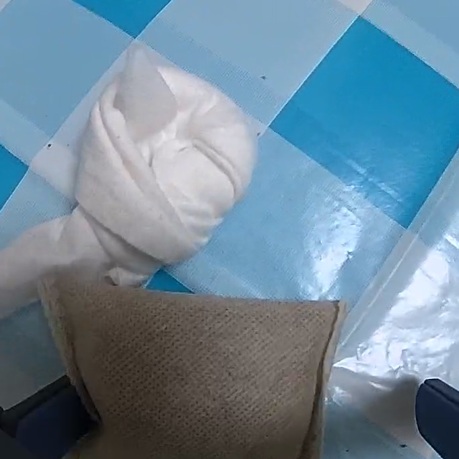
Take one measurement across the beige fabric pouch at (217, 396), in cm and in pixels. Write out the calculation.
Physical size ~ 6.8 cm
Endpoints: (71, 381), (323, 408)
Size in pixels = sqrt((323 - 71)**2 + (408 - 381)**2) = 253 px
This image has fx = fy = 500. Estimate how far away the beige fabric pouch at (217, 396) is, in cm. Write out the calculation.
Depth = focal length * physical size / size in pixels = 500 * 6.8 / 253 = 13.4 cm
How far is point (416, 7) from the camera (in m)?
0.157
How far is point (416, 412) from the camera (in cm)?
14.2
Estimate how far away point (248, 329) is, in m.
0.129
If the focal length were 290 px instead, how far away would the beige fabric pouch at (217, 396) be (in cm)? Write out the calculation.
Depth = focal length * physical size / size in pixels = 290 * 6.8 / 253 = 7.8 cm
